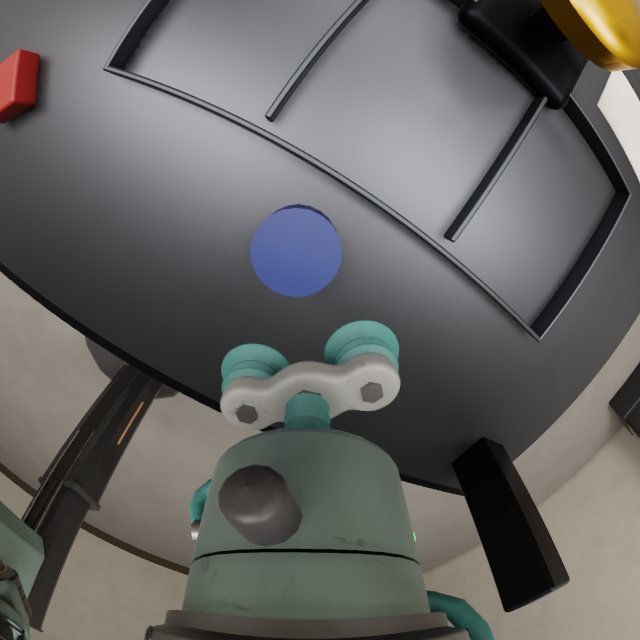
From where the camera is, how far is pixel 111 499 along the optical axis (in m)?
2.177

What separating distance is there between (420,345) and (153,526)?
3506 mm

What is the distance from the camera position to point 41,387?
1.541 meters

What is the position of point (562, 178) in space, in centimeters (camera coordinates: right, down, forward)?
(33.2, -19.4, 29.1)

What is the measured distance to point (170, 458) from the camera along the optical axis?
1.795 metres

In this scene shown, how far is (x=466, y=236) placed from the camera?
0.332 meters

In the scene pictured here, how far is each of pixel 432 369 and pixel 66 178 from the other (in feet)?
1.917

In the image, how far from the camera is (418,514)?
221.0 cm

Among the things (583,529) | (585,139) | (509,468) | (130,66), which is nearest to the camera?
(130,66)

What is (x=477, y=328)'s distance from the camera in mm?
389

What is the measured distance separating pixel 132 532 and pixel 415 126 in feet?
14.092

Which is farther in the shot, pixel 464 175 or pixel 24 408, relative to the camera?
pixel 24 408

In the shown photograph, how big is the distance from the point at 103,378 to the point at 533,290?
2.007m

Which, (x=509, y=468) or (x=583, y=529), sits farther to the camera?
(x=583, y=529)

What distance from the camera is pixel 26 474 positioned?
7.288ft

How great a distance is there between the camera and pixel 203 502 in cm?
7.4

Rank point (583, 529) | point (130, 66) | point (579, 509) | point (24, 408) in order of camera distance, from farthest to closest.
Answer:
point (579, 509) > point (583, 529) > point (24, 408) > point (130, 66)

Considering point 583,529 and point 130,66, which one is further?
point 583,529

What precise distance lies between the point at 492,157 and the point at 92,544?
554.9 centimetres

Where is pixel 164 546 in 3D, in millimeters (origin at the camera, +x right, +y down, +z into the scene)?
(-1905, 2774, 2654)

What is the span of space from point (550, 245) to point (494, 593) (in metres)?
4.235

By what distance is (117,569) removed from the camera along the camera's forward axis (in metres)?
2.641

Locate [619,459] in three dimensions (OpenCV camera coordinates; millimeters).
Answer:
(3191, 1486, 1854)
